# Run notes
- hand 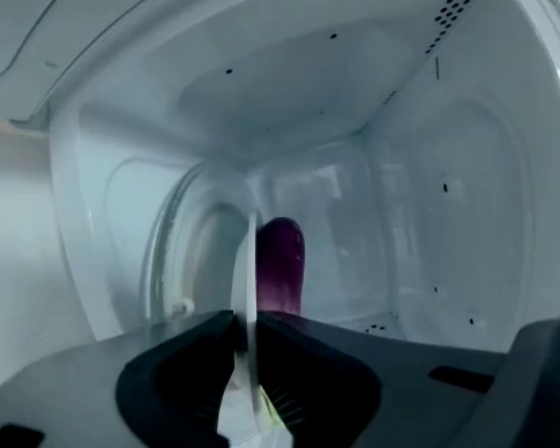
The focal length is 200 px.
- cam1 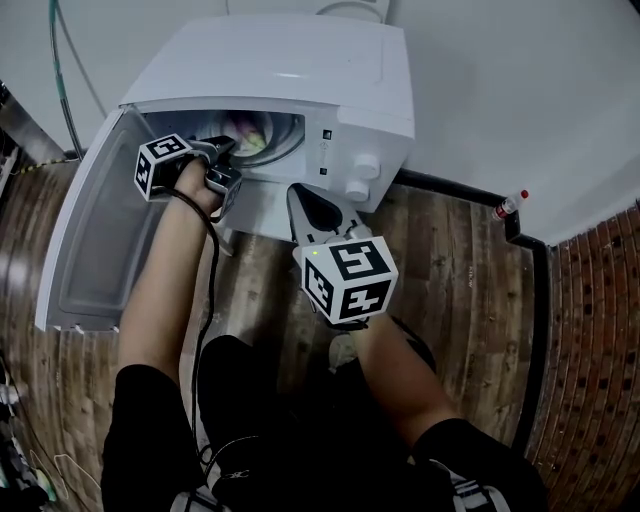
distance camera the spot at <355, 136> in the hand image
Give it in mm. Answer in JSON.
{"answer_mm": 265}
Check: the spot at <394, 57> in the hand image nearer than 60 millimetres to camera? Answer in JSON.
{"answer": false}
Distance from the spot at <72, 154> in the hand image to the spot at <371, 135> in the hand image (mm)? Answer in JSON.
{"answer_mm": 289}
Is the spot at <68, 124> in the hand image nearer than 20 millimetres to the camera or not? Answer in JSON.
{"answer": false}
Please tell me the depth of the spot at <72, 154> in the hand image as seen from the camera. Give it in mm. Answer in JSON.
{"answer_mm": 55}
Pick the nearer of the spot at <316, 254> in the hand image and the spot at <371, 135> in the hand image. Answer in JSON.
{"answer": "spot at <371, 135> in the hand image"}
